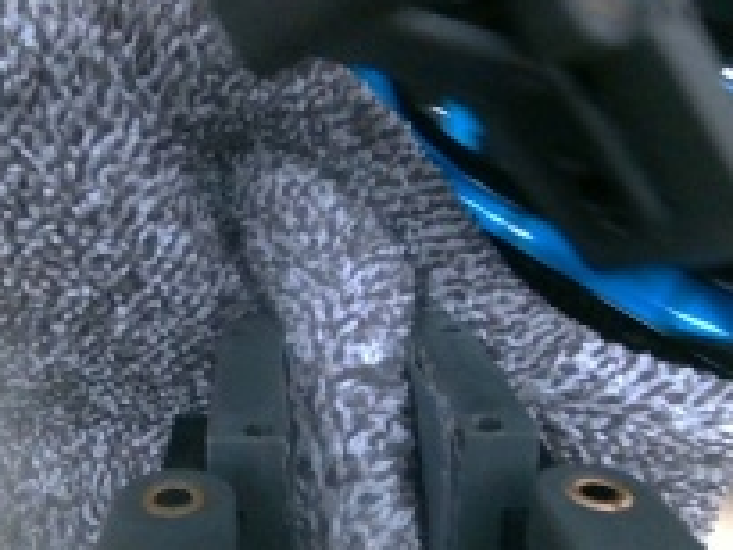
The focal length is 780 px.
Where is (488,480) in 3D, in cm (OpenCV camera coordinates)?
(1.1, 1.8, 6.9)

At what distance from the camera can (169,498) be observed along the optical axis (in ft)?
0.211

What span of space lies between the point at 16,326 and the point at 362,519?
0.142ft

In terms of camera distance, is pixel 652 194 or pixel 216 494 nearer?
pixel 216 494

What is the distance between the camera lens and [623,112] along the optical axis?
0.085 meters

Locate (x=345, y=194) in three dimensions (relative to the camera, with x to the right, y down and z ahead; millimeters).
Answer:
(-3, -9, 91)

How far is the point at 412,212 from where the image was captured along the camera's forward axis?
3.69 inches

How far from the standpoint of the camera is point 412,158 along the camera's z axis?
0.096m

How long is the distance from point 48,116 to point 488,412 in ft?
0.176

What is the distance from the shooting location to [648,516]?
2.53 inches

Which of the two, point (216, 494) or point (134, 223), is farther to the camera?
point (134, 223)

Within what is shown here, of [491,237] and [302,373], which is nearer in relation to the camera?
[302,373]

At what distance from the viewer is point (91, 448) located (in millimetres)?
87

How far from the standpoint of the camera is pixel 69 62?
3.16 inches

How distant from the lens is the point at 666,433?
0.088 meters

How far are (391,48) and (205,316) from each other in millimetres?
37

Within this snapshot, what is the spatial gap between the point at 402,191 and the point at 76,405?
0.150 feet

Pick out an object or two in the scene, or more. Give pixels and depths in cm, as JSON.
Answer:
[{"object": "grey cloth", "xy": [109, 258], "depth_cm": 8.3}]
